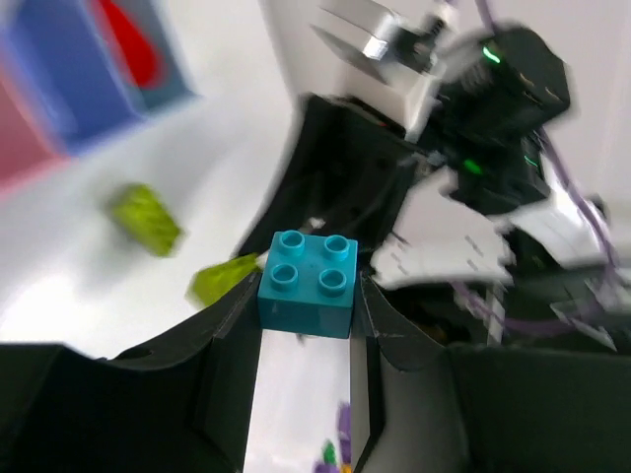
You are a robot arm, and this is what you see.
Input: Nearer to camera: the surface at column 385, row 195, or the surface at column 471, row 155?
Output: The surface at column 385, row 195.
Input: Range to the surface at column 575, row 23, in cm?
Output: Roughly 60.3 centimeters.
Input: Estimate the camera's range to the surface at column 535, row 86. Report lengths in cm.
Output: Roughly 22.2 centimeters.
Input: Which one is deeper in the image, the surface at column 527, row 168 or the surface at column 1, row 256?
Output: The surface at column 527, row 168.
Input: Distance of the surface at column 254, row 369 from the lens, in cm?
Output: Roughly 13.1 centimeters.
